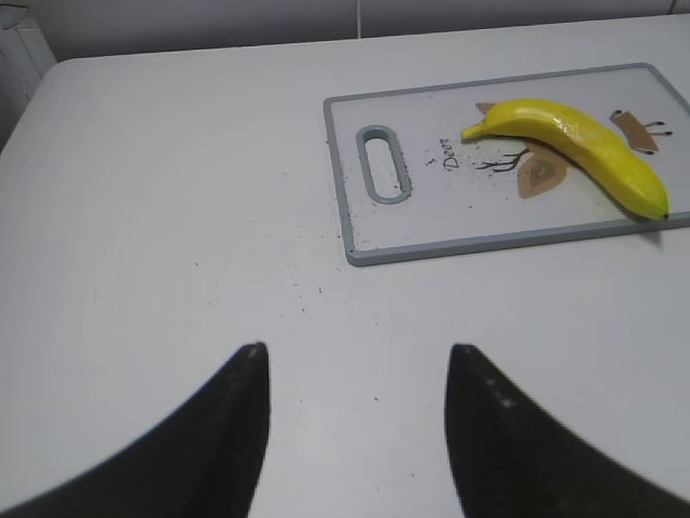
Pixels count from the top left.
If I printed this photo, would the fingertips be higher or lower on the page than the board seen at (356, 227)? lower
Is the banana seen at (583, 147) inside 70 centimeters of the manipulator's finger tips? yes
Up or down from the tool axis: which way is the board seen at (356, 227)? down
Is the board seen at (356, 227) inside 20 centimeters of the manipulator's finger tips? no
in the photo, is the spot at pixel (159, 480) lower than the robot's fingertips yes
